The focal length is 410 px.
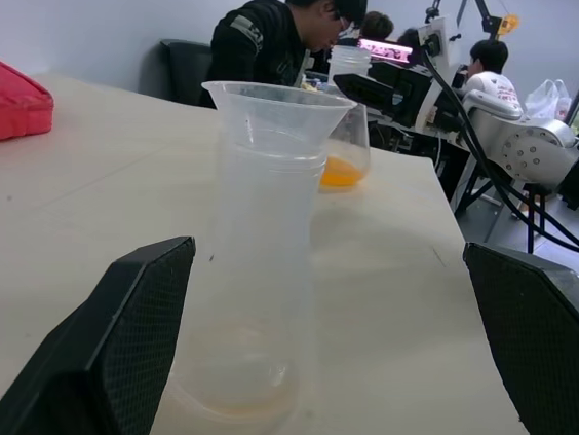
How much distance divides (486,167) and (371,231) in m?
0.121

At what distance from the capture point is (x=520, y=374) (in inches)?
2.88

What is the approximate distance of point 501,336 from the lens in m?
0.081

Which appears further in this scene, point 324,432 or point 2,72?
point 2,72

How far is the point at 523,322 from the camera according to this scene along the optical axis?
0.074 m

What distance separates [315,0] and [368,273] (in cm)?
87.7

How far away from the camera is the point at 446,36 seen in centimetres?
33.8

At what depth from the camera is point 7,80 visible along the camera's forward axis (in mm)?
452

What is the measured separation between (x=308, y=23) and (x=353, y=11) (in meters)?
0.113

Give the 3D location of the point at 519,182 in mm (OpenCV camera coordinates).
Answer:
(217, -33, 373)

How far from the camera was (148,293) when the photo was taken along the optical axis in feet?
0.236

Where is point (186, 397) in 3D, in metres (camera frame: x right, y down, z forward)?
(-0.046, 0.080, 0.178)

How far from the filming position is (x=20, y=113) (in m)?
0.431

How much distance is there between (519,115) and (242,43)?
717 mm

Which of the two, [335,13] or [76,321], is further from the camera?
[335,13]

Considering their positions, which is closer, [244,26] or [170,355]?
[170,355]

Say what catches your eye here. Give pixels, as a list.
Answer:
- funnel [278, 111]

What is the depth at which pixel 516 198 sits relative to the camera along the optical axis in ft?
1.206
